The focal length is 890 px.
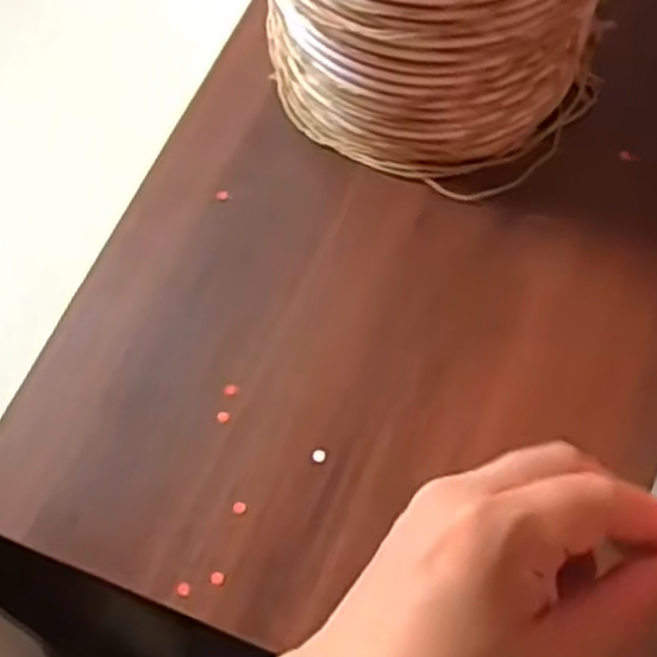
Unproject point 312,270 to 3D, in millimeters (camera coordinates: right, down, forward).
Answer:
(-8, -29, 447)

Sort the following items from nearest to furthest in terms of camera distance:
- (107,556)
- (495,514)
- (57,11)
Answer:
(495,514) → (107,556) → (57,11)

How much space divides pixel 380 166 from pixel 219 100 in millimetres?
100

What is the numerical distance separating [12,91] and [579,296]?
0.38m

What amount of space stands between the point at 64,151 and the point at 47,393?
0.20 m

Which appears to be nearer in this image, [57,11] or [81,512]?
[81,512]

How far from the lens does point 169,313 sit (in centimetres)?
44.1

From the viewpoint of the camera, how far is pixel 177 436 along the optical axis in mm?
411

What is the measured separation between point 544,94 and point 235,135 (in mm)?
165

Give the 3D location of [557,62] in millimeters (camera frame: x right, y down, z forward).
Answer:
(112, -129, 433)

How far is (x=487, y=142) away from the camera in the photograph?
0.46 metres

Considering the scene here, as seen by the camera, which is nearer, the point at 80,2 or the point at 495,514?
the point at 495,514

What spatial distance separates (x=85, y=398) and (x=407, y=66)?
214mm

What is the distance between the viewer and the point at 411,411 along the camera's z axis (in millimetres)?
405

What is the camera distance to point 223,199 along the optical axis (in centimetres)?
46.7

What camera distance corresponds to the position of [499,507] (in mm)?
248

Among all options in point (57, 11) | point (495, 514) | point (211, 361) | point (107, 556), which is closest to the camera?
point (495, 514)

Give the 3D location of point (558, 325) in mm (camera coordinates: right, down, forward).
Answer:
(110, -1, 423)

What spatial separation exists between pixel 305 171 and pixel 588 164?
148 mm

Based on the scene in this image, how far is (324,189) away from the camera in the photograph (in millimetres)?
469

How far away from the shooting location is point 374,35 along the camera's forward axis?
0.40 m

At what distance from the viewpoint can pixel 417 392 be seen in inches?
16.14
